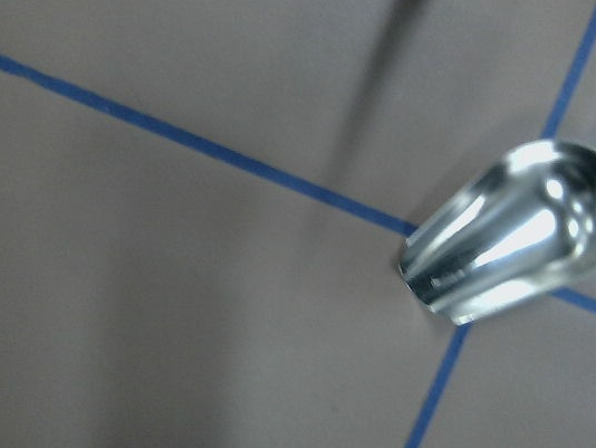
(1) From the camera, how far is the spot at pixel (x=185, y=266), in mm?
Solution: 359 millimetres
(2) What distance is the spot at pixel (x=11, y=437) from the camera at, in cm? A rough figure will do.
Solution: 36 centimetres
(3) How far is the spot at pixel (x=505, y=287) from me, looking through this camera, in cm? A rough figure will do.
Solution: 34 centimetres
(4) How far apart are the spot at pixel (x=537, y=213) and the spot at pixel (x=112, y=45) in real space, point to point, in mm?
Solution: 305 millimetres
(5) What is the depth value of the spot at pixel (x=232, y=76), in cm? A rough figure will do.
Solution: 35 centimetres
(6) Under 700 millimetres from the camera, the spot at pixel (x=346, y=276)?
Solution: Yes
